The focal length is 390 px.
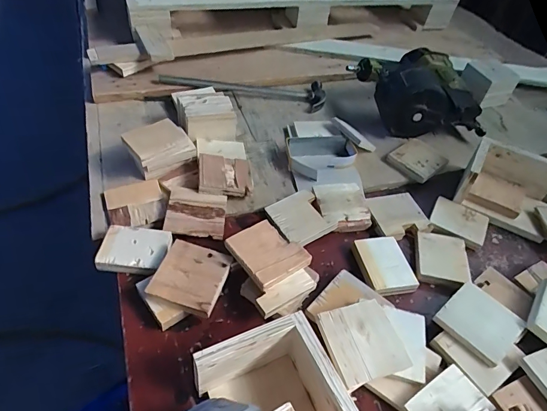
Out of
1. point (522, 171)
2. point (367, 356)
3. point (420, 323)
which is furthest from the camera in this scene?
point (522, 171)

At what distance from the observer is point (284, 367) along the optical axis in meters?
0.478

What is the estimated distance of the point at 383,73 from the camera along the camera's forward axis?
2.607 feet

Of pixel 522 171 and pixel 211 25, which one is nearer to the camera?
pixel 522 171

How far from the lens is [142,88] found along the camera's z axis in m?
0.791

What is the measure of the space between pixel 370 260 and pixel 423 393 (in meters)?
0.191

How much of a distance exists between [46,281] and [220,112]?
0.892m

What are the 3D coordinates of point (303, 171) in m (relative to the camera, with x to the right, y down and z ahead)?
(0.054, -0.062, 0.710)

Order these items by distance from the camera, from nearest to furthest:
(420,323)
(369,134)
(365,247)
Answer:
(420,323) → (365,247) → (369,134)

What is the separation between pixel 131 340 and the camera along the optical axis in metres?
0.485

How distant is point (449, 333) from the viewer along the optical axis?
1.684ft

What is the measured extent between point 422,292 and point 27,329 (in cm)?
113.8

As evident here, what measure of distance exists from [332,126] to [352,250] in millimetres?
294

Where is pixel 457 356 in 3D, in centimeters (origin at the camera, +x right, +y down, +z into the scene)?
(23.6, 19.3, 50.0)

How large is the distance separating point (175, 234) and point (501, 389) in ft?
1.558

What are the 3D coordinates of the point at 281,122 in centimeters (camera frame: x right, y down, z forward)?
(1.7, -17.5, 82.3)

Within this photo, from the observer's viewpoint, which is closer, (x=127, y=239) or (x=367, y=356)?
(x=367, y=356)

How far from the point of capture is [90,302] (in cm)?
122.6

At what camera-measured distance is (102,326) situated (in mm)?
1190

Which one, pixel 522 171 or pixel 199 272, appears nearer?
pixel 199 272

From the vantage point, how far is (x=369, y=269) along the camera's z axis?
575 mm

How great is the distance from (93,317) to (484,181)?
113.7 cm

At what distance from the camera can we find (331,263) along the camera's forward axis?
60.1 cm
